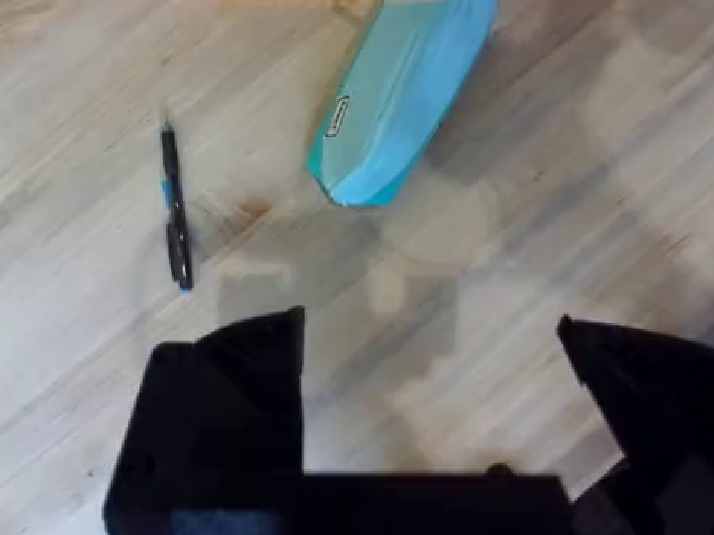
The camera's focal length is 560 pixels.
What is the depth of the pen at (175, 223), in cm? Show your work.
Physical span ≈ 13.3 cm
Endpoints: (166, 121), (182, 288)
Span in the image = sqrt((182 - 166)^2 + (288 - 121)^2) = 168 px
Distance = focal length * physical span / span in the image = 560 * 13.3 / 168 = 44.3 cm
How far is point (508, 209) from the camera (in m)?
0.467
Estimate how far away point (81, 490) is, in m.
0.448
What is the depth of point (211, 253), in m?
0.448
